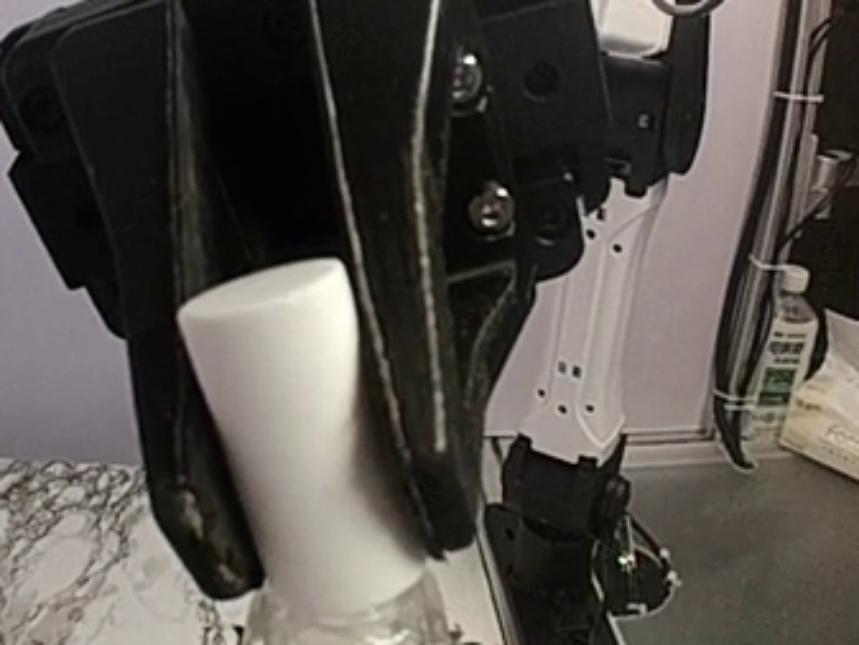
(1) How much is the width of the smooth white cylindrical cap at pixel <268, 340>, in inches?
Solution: 0.5
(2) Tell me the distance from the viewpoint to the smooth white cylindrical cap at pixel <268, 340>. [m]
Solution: 0.071
